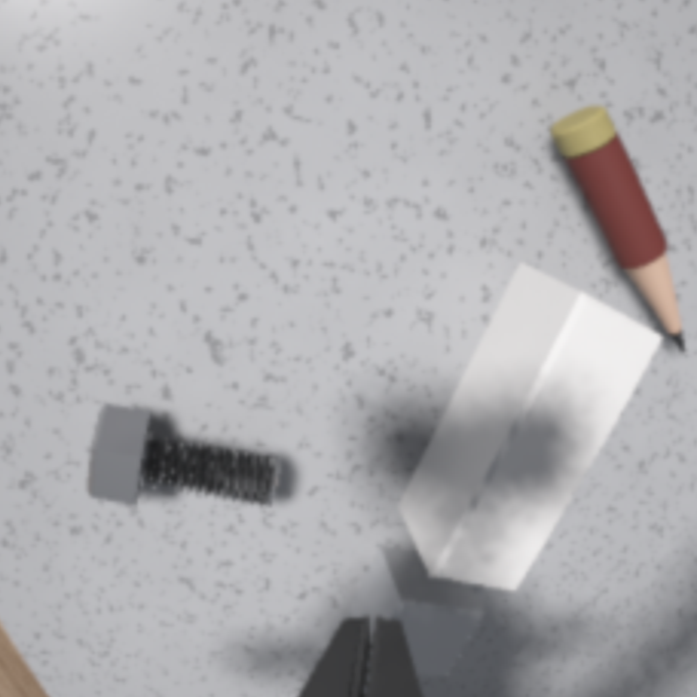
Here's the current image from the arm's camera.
Input: Looking at this photo, what's the depth of the cube at pixel (420, 606)?
Output: Looking through the camera, the cube at pixel (420, 606) is about 6.9 inches away.
Input: Find the depth of the bolt at pixel (172, 463).
Output: The distance between the camera and the bolt at pixel (172, 463) comes out to 6.4 inches.
Input: am i right that point (151, 646) is further from camera than the marker at pixel (619, 206)
Answer yes or no.
Output: Yes.
Input: camera to point (389, 307) distance pls
Output: Seen from the camera, point (389, 307) lies at a depth of 7.0 inches.
